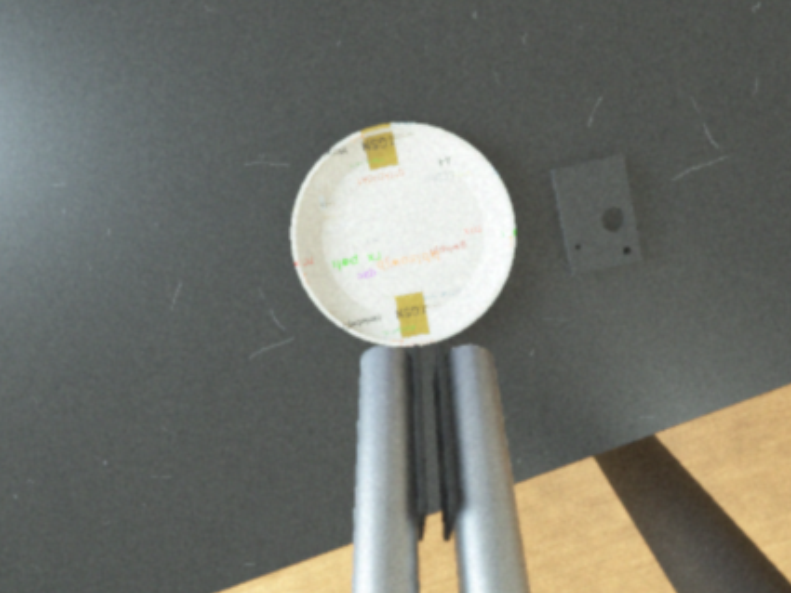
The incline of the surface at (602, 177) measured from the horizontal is 0°.
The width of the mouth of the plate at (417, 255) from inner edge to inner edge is 6 inches.
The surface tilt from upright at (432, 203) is 90°.
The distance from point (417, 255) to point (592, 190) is 6 inches.
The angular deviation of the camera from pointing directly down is 12°.
